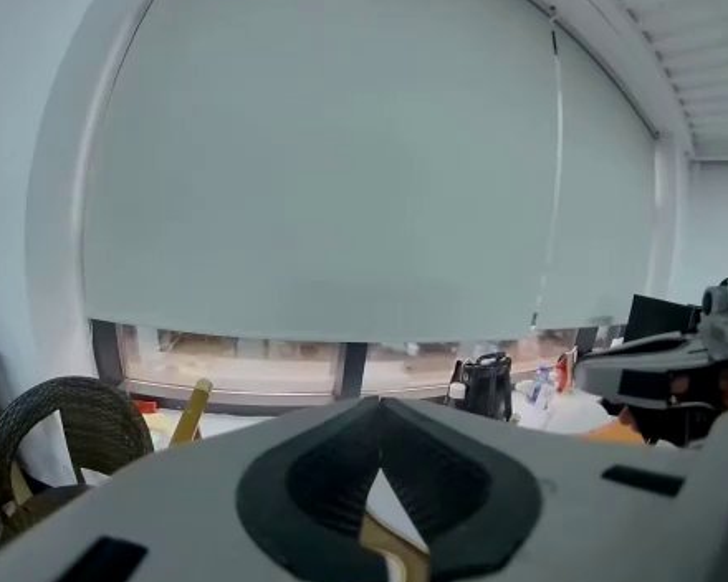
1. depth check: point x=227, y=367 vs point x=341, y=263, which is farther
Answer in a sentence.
Ranking point x=227, y=367 and point x=341, y=263 by depth, the farther comes out as point x=227, y=367.
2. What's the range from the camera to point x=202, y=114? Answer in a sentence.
Point x=202, y=114 sits 53.5 centimetres from the camera.
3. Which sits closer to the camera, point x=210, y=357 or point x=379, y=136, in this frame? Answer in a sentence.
Weighing point x=210, y=357 against point x=379, y=136 for camera distance, the nearer is point x=379, y=136.
